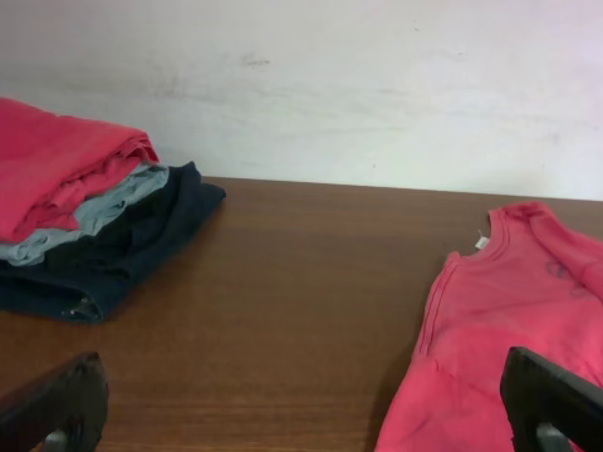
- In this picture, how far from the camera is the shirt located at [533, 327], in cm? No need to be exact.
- 36 centimeters
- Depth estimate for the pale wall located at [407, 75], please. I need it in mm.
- 559 millimeters
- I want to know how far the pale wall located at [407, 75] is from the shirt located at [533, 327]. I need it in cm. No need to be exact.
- 36 centimeters
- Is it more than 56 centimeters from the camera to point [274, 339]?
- no
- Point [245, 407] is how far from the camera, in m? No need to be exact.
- 0.28 meters
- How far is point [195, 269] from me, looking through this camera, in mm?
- 417 millimeters
